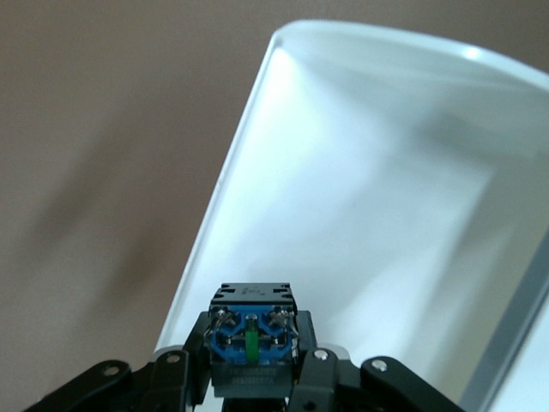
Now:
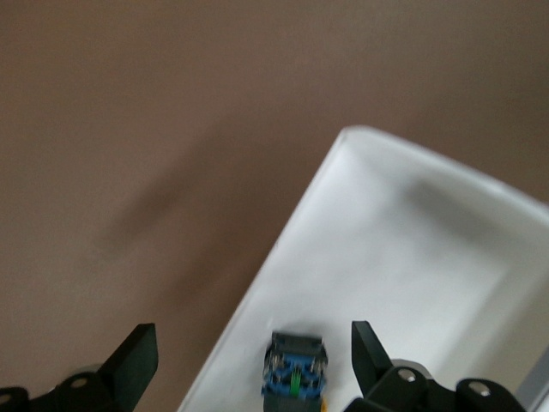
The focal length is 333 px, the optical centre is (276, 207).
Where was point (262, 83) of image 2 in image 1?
[208, 38]
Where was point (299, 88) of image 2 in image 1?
[249, 38]
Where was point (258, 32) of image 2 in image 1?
out of view
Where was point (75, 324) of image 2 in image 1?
[49, 327]
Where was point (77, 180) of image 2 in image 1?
[24, 173]
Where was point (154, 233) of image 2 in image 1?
[118, 217]
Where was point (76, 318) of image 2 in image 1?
[50, 321]
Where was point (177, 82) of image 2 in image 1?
[115, 49]
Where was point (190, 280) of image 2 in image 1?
[165, 262]
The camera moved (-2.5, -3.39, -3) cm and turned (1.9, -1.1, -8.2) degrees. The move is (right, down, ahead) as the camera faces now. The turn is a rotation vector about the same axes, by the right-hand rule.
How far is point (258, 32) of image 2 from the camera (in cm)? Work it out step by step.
In image 1: out of view, so can't triangulate
Depth by eye ≈ 40.2 cm
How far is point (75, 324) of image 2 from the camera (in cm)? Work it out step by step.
In image 1: (49, 327)
Lens distortion: small
Without the rotation = (49, 327) rotated by (-1.9, 1.1, 8.2) degrees = (40, 305)
Parallax in x = 40 − 75 = -35 px
Pixels from centre = 40 − 276 = -236 px
Depth = (focal length × move right − pixels from centre × move ahead) ÷ parallax = (333 × (-2.5) − (-236) × (-3)) ÷ (-35) = (-832.5 − 708) ÷ (-35) = -1540.5 ÷ (-35) = 44.0 cm
